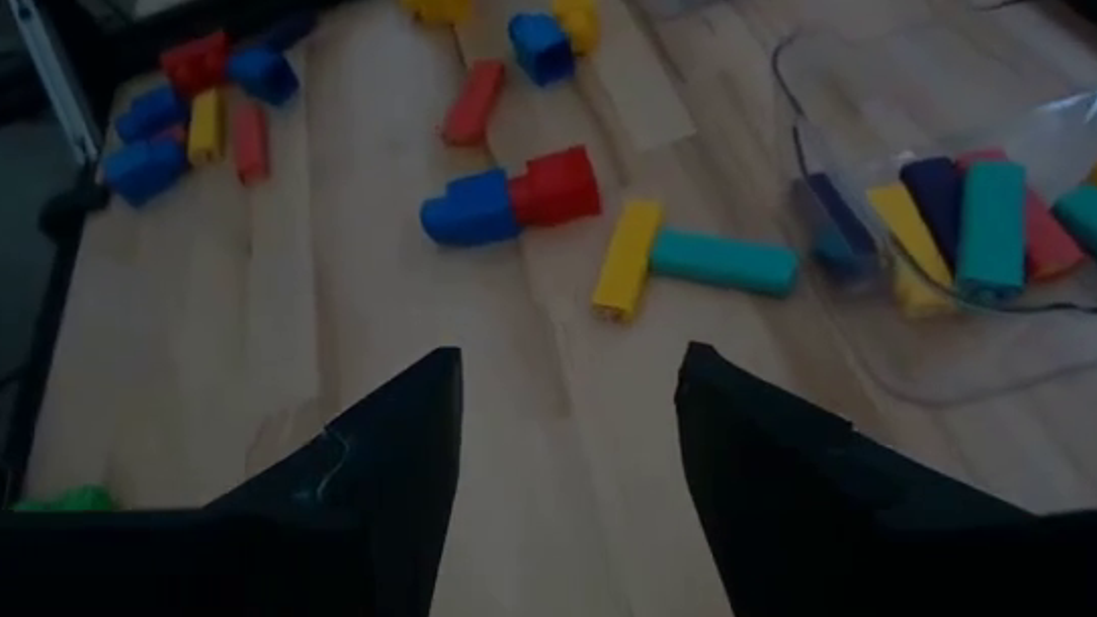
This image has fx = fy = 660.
the red block located at (555, 189) aperture needed: 5.2 centimetres
the green block located at (699, 257) est. width: 2.7 centimetres
the yellow block located at (622, 276) depth (from camera): 36.5 centimetres
the green block located at (699, 257) max extent: 7.6 centimetres
